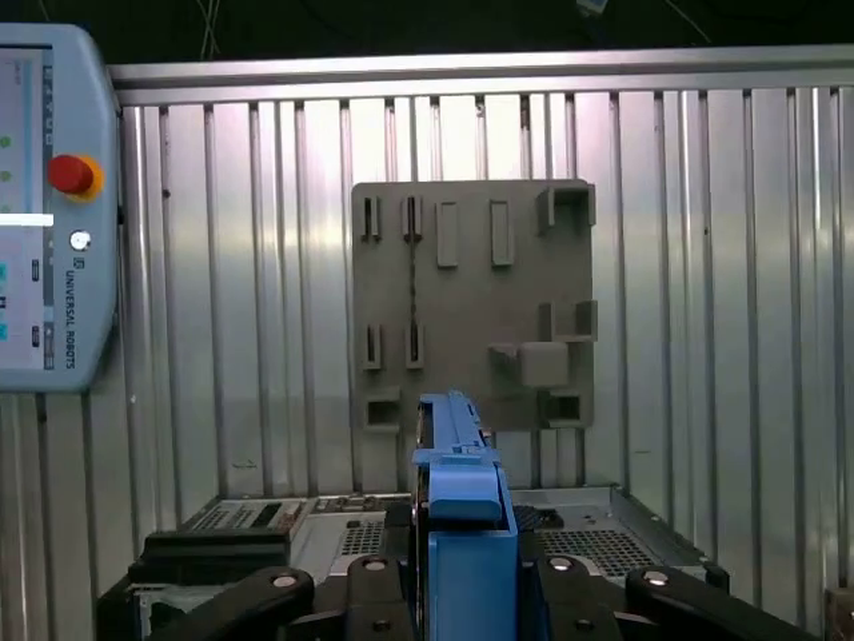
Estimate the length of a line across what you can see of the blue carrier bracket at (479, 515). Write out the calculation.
True size ≈ 2.2 cm
Endpoints: (428, 520), (513, 513)
Size in pixels = √((513 − 428)² + (520 − 513)²) = 85 px
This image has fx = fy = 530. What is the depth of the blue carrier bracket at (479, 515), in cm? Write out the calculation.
Distance from the camera = focal length × true size ÷ size in pixels = 530 × 2.2 ÷ 85 = 13.7 cm
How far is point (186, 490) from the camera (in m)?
0.470
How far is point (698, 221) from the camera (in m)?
0.471
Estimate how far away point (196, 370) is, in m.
0.468
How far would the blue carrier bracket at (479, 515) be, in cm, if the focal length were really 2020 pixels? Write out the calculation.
Distance from the camera = focal length × true size ÷ size in pixels = 2020 × 2.2 ÷ 85 = 52.3 cm
